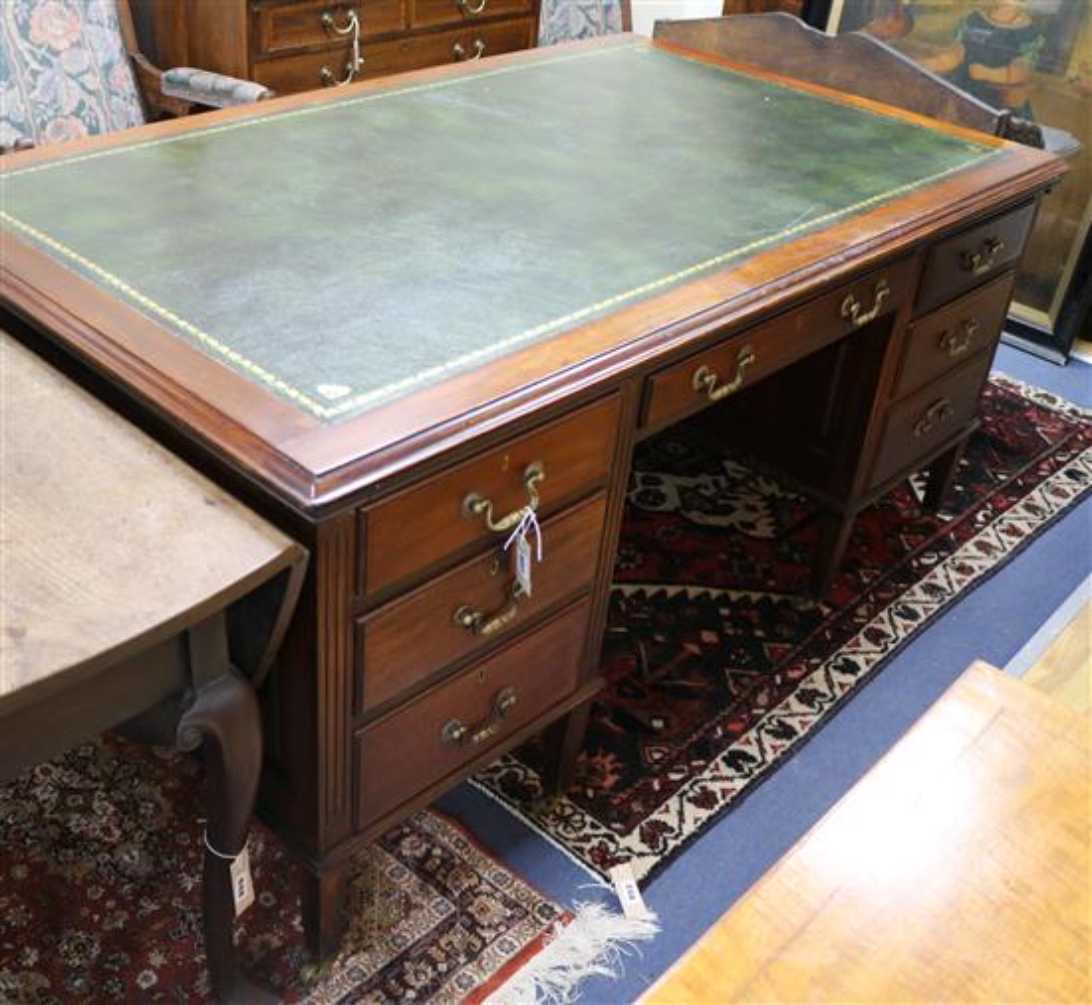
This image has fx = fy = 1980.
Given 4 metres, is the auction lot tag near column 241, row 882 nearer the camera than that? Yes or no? Yes
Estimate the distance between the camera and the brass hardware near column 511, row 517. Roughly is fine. 2.2 metres
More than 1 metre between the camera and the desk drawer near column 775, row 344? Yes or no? Yes
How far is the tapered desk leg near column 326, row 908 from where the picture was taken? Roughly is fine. 2.4 metres
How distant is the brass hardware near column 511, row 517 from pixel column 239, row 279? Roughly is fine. 0.4 metres
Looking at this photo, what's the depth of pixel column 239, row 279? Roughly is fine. 2.3 metres
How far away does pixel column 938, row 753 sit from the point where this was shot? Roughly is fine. 2.2 metres
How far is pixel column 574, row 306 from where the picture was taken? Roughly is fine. 2.3 metres
